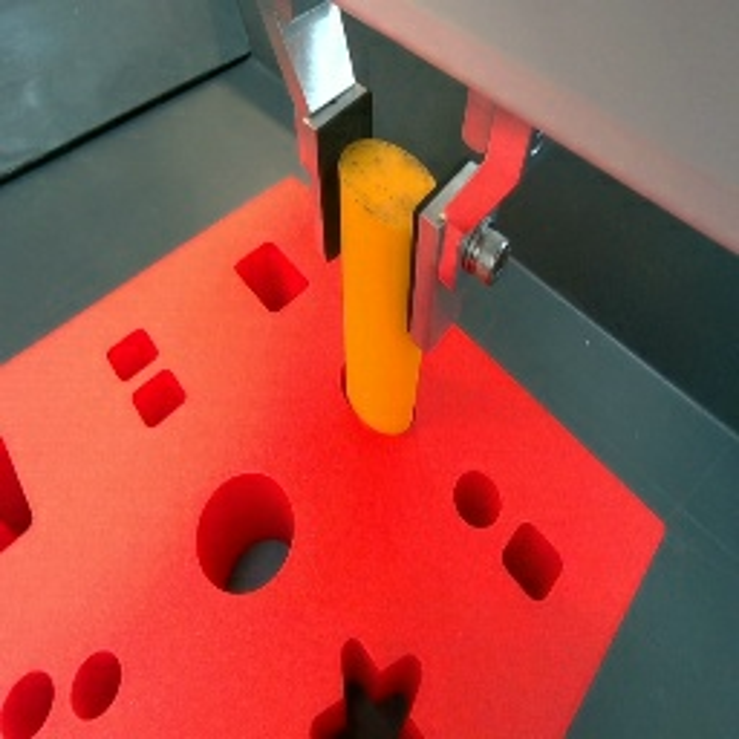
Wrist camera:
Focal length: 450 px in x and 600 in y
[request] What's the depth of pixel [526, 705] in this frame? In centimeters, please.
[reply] About 13.9cm.
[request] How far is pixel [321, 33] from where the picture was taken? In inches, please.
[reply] 4.9in or so.
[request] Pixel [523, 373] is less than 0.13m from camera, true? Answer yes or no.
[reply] no
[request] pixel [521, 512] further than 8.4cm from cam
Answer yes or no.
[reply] yes
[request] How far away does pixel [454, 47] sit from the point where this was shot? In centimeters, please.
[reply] 7.7cm, roughly.
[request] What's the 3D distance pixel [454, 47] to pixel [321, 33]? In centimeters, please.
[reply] Approximately 6.0cm.
